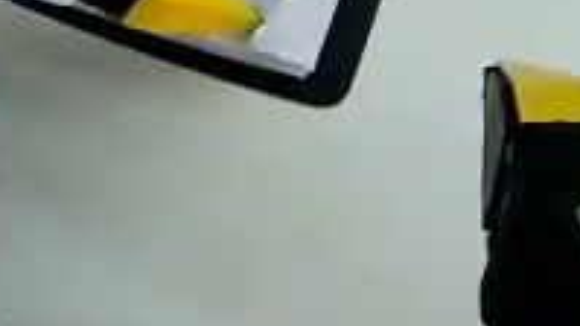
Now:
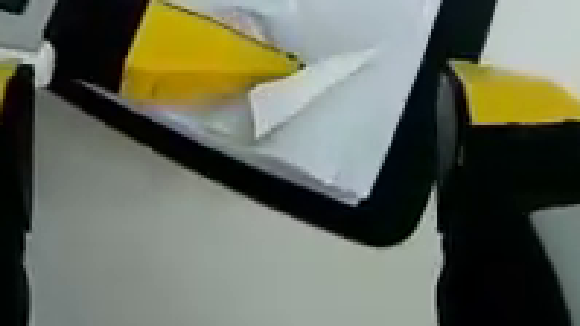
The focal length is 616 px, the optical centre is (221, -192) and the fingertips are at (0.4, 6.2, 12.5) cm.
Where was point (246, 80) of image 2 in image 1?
[232, 19]
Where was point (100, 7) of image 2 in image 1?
out of view
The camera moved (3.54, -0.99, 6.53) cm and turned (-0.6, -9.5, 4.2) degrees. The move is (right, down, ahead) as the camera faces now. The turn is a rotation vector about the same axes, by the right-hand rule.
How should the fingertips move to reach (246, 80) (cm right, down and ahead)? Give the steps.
In image 1: (232, 19)
Lens distortion: too large to triangulate
Depth ≈ 15.3 cm
Right of the camera ≈ 0.7 cm
Down from the camera ≈ 7.3 cm
From the fingertips = (right, down, depth) - fingertips = (0.7, 7.3, 15.3) - (0.4, 6.2, 12.5) = (0.3, 1.1, 2.8) cm
Between the fingers? no
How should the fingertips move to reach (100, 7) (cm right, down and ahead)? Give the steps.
In image 1: out of view, so can't triangulate
Depth ≈ 15.0 cm
Right of the camera ≈ -3.1 cm
Down from the camera ≈ 5.1 cm
From the fingertips = (right, down, depth) - fingertips = (-3.1, 5.1, 15.0) - (0.4, 6.2, 12.5) = (-3.5, -1.1, 2.5) cm
Between the fingers? no
